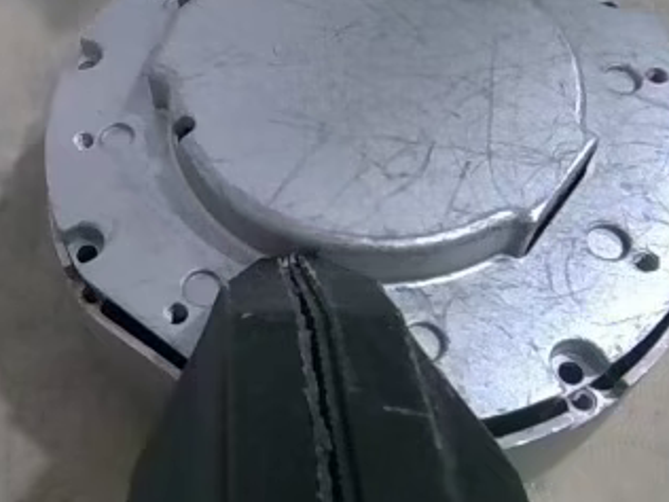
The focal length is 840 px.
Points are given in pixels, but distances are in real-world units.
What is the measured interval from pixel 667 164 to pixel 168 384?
72mm

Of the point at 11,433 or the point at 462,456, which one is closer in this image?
the point at 462,456

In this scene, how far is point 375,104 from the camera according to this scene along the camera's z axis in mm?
114

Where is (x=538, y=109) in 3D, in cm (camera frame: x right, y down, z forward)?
(2.7, -1.9, 11.7)

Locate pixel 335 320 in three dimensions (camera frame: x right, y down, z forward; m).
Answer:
(0.000, 0.007, 0.082)

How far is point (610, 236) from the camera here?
113 millimetres

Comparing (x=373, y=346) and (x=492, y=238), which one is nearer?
(x=373, y=346)

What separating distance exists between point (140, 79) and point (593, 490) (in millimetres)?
89

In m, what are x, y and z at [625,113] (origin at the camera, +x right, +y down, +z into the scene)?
(0.039, -0.019, 0.122)

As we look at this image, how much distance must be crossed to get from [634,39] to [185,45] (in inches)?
2.59

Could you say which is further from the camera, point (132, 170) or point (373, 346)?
point (132, 170)

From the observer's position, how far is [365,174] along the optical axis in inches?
4.24

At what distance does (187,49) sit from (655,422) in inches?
3.51

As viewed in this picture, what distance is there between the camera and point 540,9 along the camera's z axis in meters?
0.13

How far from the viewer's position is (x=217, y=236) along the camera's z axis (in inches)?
4.30

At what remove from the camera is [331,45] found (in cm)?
12.0

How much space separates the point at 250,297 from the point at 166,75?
0.140 feet

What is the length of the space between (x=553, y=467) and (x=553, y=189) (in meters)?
0.04

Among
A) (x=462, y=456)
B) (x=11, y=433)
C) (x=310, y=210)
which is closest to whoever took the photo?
(x=462, y=456)

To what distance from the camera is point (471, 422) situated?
0.237ft

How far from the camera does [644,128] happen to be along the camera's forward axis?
0.12 meters

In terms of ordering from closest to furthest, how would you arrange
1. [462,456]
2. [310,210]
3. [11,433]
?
[462,456] < [310,210] < [11,433]

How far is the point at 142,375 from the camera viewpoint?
0.11 meters
